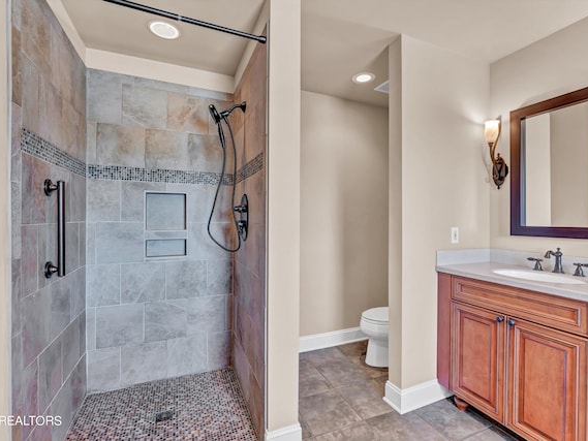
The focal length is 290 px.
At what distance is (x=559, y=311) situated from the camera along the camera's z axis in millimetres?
1351

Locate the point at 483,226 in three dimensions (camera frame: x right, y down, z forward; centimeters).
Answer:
(146, 5, 220)

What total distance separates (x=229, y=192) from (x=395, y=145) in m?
1.34

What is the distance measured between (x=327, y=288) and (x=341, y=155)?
1.33 meters

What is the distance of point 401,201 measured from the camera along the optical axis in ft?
6.16

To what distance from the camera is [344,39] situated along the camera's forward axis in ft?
6.34

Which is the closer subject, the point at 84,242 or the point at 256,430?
the point at 256,430

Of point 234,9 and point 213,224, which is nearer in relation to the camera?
point 234,9

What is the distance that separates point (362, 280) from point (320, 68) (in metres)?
2.01

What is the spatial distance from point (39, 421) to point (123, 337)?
2.59 feet

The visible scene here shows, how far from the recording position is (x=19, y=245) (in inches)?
47.6

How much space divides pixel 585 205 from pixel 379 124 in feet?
6.06

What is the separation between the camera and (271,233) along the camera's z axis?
1524 millimetres

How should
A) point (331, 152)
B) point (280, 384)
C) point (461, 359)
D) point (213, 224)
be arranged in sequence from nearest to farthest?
point (280, 384) < point (461, 359) < point (213, 224) < point (331, 152)

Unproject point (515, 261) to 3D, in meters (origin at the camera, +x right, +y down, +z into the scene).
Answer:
(1.59, 0.30, 2.05)

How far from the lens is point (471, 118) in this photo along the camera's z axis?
2151 mm

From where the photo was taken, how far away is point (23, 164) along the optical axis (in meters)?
1.26

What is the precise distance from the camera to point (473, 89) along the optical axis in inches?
85.0

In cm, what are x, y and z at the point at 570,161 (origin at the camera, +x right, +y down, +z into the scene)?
(177, -38, 181)

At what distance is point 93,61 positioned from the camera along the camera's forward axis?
206 centimetres

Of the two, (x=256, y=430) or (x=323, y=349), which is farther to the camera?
(x=323, y=349)

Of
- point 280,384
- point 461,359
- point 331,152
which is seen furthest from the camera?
point 331,152

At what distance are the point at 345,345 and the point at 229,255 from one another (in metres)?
1.45
